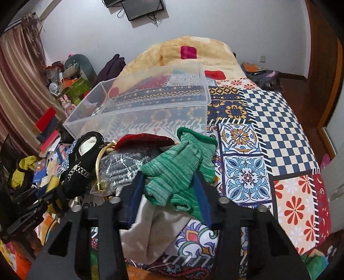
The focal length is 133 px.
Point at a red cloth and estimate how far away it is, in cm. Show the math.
Pixel: (144, 140)
Edges: (117, 142), (171, 138)
Size in pixels = √((171 − 117)² + (142 − 138)²) = 54 px
Real size ≈ 6.6 cm
Distance = focal length × real size ÷ size in pixels = 133 × 6.6 ÷ 54 = 16.3 cm
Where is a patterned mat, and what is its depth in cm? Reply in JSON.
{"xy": [268, 133], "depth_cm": 17.6}
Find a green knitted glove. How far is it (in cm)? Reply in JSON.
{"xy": [181, 164], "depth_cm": 12.3}
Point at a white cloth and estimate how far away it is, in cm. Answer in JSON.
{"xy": [148, 232], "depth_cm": 10.3}
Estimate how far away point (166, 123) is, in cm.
16.9
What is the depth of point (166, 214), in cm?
12.5
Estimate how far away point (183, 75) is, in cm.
27.1
